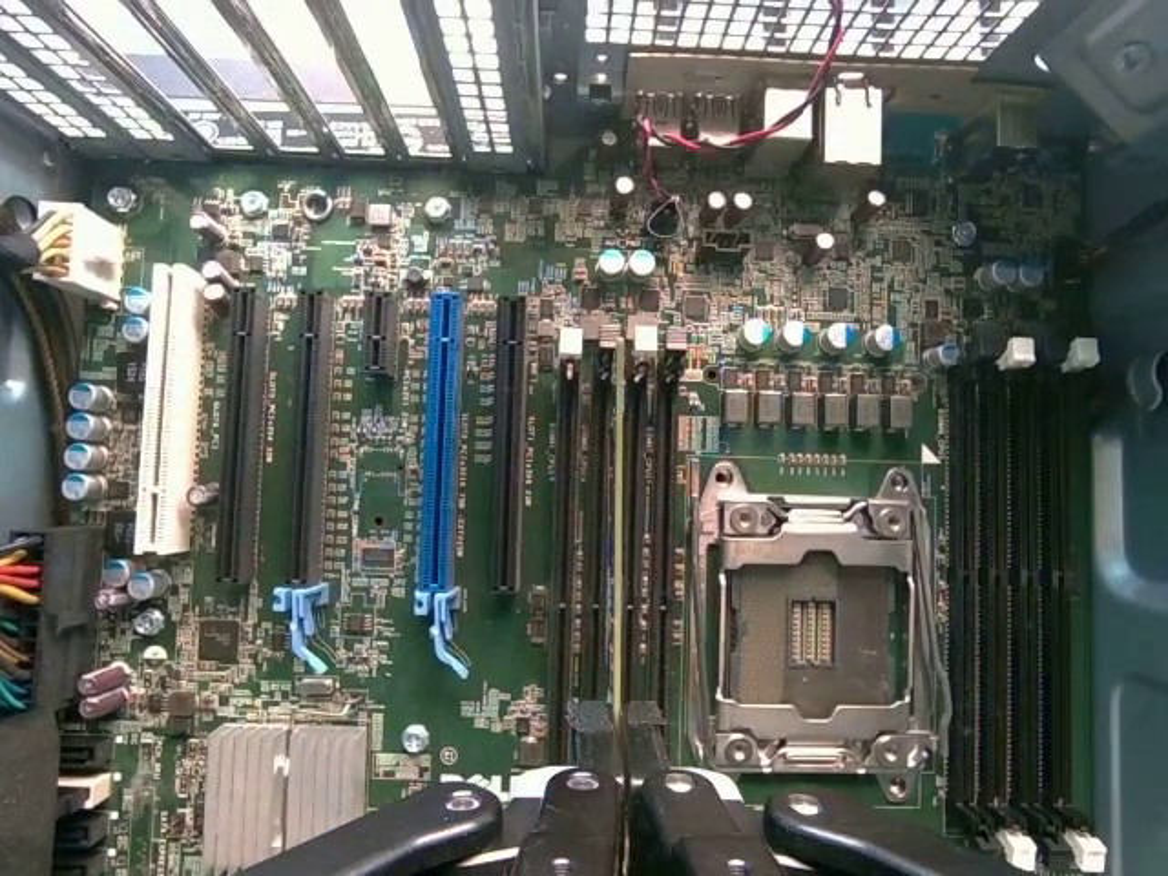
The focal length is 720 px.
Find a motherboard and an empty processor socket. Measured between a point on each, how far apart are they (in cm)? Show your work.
Motherboard: pixel (384, 550), depth ≈ 22.1 cm
Empty processor socket: pixel (814, 619), depth ≈ 22.4 cm
Difference in the image plane ≈ 13.6 cm
Depth difference = 22.4 − 22.1 = 0.3 cm
Straight-line distance = √(difference in the image plane² + depth difference²) = √(13.6² + 0.3²) = 13.6 cm
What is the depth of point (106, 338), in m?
0.223
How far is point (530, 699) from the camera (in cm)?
22.0
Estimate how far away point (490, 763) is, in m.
0.219
